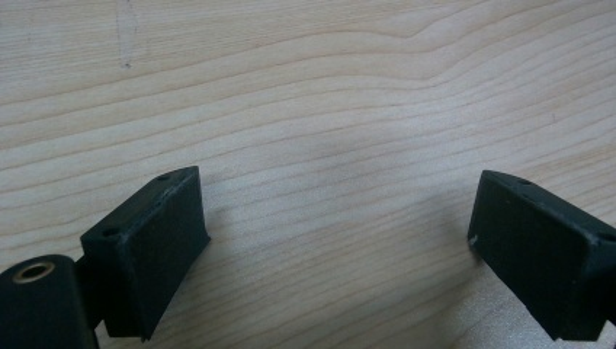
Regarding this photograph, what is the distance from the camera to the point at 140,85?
12.7 centimetres

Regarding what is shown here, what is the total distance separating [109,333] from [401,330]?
0.073 metres

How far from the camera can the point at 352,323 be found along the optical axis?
0.294ft

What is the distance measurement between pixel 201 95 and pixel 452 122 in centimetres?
9.8

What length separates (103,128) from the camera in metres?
0.118

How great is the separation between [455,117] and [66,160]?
5.68 inches

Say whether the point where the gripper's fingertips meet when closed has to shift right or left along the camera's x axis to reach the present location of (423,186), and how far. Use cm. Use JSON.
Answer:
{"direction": "right", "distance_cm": 3.0}

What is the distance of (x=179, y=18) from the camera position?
0.473 ft

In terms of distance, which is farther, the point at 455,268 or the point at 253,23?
the point at 253,23

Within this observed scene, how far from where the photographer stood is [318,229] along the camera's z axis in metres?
0.101

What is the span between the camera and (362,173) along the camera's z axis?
0.362ft

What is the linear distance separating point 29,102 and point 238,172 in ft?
0.295

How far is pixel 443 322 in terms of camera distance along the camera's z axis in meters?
0.090

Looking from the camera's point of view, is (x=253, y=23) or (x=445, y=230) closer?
(x=445, y=230)

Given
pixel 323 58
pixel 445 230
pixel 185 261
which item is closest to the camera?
pixel 185 261

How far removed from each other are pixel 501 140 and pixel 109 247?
12.7 centimetres

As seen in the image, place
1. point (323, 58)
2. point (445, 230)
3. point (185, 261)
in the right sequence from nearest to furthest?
point (185, 261), point (445, 230), point (323, 58)

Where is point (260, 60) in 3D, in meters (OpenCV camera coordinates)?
(-0.020, -0.048, 0.133)

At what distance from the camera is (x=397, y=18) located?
5.72 inches

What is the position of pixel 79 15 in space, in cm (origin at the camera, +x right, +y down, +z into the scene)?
(-10.6, -7.4, 14.4)

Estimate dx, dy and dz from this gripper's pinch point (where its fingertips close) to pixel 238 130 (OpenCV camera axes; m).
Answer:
(-0.035, -0.024, 0.004)

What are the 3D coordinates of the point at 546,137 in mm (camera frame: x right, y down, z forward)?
(90, -14, 118)

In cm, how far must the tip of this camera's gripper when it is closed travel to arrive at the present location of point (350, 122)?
2.8

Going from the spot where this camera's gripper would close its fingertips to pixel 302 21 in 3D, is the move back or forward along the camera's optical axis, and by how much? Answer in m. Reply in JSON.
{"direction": "forward", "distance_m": 0.030}

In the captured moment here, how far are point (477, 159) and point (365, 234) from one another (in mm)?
51

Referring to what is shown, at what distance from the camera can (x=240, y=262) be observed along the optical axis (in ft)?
0.317

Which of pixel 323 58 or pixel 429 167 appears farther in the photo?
pixel 323 58
